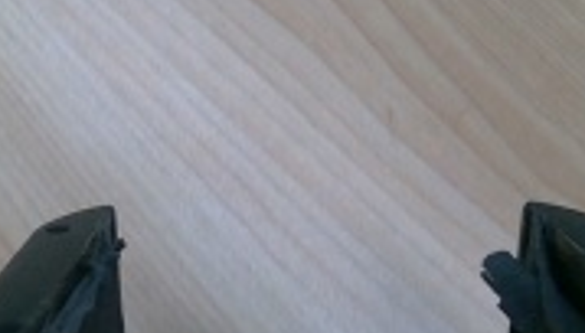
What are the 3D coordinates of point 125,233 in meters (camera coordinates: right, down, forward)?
(-0.032, 0.013, 0.136)

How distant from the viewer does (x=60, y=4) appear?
155mm

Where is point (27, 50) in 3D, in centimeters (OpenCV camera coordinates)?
(-5.6, -2.4, 14.8)

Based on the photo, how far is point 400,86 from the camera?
0.573 ft

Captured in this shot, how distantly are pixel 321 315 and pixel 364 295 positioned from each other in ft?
0.035

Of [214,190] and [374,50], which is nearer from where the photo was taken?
[214,190]

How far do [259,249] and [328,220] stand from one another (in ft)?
0.057

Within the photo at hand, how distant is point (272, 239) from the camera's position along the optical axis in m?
0.145

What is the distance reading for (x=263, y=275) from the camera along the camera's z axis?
141 mm

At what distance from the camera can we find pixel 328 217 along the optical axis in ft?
0.498

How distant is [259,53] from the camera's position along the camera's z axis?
0.545 feet

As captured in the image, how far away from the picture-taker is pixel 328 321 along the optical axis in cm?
14.1

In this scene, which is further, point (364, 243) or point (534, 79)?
point (534, 79)

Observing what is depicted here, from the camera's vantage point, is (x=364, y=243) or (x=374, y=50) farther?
(x=374, y=50)

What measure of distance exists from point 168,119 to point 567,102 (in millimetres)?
106

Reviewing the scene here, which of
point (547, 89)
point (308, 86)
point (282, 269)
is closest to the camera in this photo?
point (282, 269)

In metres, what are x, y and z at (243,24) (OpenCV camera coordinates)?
(-0.012, -0.033, 0.169)

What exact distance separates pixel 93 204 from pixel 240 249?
30mm

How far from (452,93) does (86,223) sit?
11.2 centimetres

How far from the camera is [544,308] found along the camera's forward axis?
0.091m

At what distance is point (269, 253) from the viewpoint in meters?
0.144

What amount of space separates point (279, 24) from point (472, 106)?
0.052 metres

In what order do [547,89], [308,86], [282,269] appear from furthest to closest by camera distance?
[547,89] → [308,86] → [282,269]
